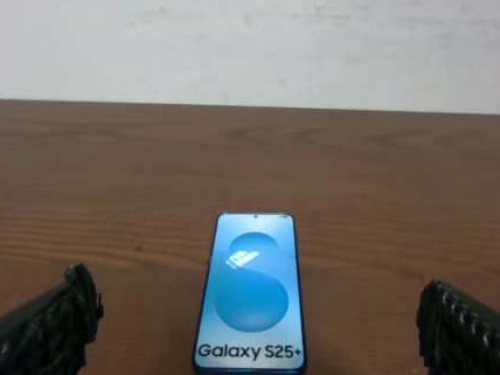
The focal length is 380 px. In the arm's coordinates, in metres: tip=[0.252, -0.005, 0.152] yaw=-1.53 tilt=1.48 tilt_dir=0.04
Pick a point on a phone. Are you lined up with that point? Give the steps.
Phone: at (249, 344)
Going straight down, the gripper lands: below the picture
Gap right in the picture: about -0.001 m
Gap up in the picture: about 0.091 m
Picture right, in the arm's axes = (cos(yaw), sin(yaw)) = (cos(-1.53), sin(-1.53)) = (0.041, -0.999)
Picture up, in the arm's axes = (-sin(yaw), cos(yaw)) = (0.999, 0.041)
Move = gap right * picture right + gap up * picture up = -0.001 * (0.041, -0.999) + 0.091 * (0.999, 0.041) = (0.091, 0.005) m
Target = tip + move = (0.252, -0.005) + (0.091, 0.005) = (0.343, 0.000) m
Length of the move = sqrt(0.091^2 + 0.005^2) = 0.091 m
Lined up (within 0.02 m)? 0.091 >= 0.02, so no
